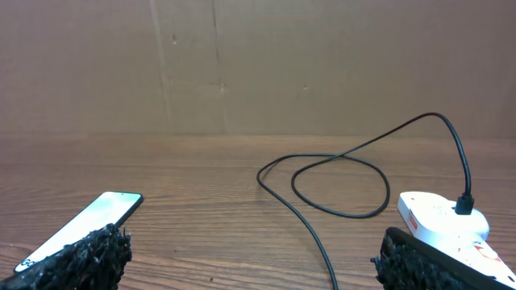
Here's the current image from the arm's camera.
> Is the phone at column 110, row 209 or the white adapter at column 455, row 233 nearer my end effector?
the white adapter
